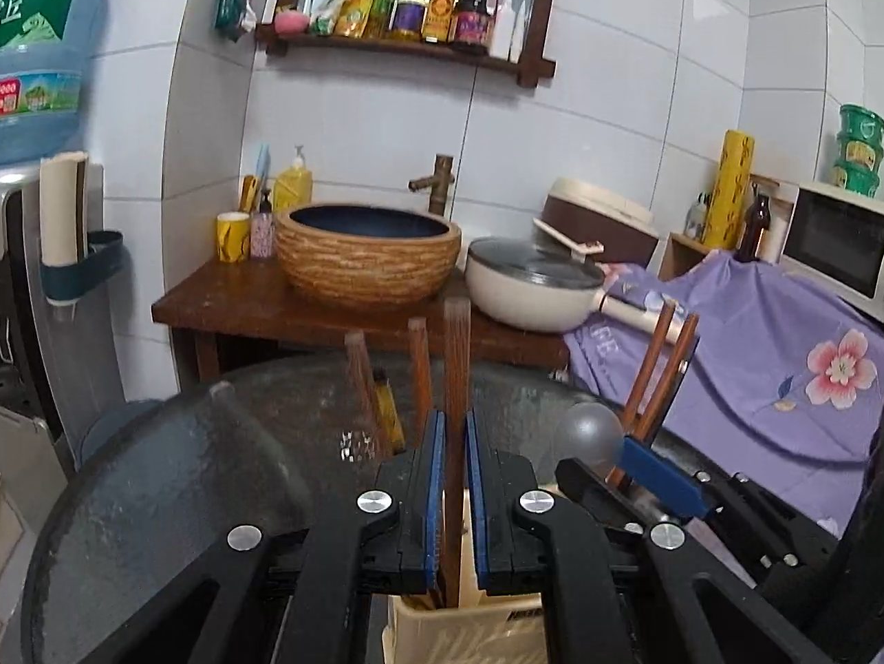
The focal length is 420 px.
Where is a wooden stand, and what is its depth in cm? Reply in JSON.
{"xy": [239, 310], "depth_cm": 68.1}
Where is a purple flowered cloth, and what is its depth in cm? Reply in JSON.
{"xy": [803, 372], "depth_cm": 62.5}
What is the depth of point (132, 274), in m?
0.660
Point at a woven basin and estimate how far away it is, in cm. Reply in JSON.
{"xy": [367, 255], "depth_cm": 68.3}
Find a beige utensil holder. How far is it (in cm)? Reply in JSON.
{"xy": [459, 661], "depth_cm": 15.3}
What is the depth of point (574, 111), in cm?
103.0
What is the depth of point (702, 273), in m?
0.971
